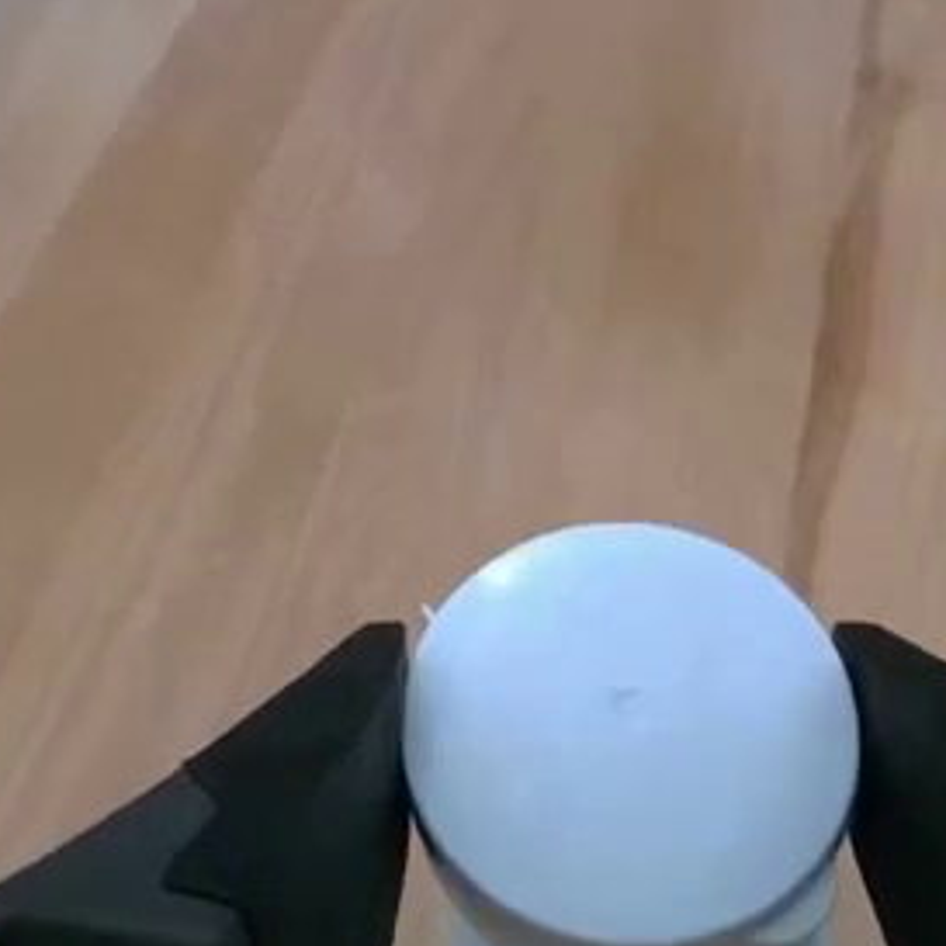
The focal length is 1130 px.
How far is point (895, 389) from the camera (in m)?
0.221
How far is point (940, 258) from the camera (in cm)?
23.7
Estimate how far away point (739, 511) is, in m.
0.211
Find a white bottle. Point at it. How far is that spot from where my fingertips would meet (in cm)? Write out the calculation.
Where the fingertips would meet: at (619, 686), depth ≈ 11.0 cm
White bottle: at (632, 732), depth ≈ 9.4 cm
Ahead = object depth - fingertip depth = 9.4 - 11.0 = -1.6 cm
Right of the fingertips ≈ 0.0 cm
Down from the fingertips ≈ 0.1 cm
Total distance = √(ahead² + right² + down²) = √((-1.6)² + 0.0² + 0.1²) = 1.6 cm
